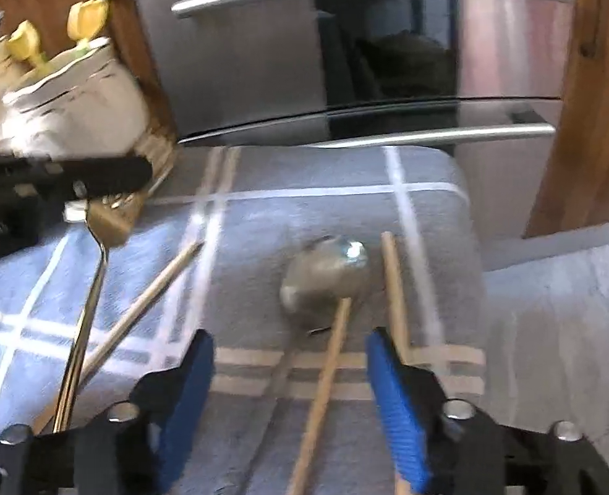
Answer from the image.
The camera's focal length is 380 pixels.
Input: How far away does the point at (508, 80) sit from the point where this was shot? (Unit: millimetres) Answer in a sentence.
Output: The point at (508, 80) lies at roughly 459 mm from the camera.
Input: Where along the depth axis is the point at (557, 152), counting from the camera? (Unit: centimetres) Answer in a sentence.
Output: Relative to the camera, the point at (557, 152) sits at a depth of 55.5 cm.
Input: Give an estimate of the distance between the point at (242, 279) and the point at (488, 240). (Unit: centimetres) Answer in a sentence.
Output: The distance separating the point at (242, 279) and the point at (488, 240) is roughly 63.6 cm.
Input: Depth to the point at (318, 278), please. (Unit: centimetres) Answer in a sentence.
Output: In this image, the depth of the point at (318, 278) is roughly 17.9 cm.
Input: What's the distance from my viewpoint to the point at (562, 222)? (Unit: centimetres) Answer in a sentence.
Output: The range from the camera to the point at (562, 222) is 68.5 cm.
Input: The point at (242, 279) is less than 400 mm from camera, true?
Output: Yes
